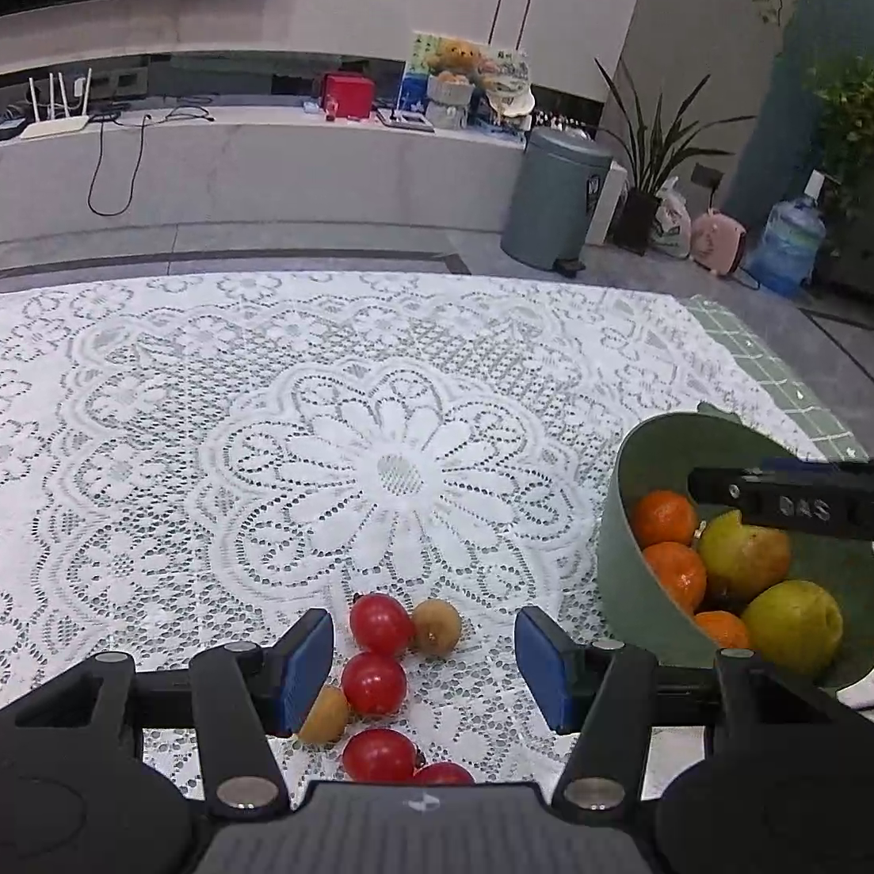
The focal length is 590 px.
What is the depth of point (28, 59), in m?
1.12
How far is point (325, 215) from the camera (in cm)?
160.1
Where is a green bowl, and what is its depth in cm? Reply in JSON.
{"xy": [659, 453], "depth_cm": 34.9}
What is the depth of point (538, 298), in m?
0.60
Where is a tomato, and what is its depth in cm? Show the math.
Pixel: (382, 628)
Opposite edges: (350, 615), (414, 631)
Apparent size = sqrt((414 - 350)^2 + (631 - 615)^2) = 66 px
Physical size: about 3.2 cm
Distance from the camera = focal length * physical size / apparent size = 590 * 3.2 / 66 = 28.6 cm
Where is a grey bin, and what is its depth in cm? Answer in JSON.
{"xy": [562, 174], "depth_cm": 145.7}
